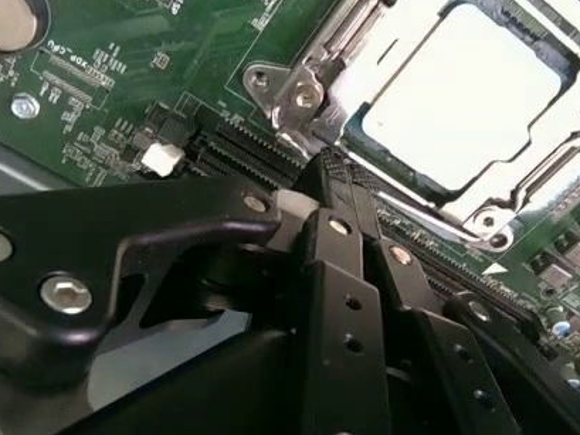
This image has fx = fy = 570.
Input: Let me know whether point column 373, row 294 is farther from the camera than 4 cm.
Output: Yes
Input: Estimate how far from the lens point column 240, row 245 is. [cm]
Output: ~10.6 cm
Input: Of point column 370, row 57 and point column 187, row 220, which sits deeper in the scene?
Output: Point column 370, row 57
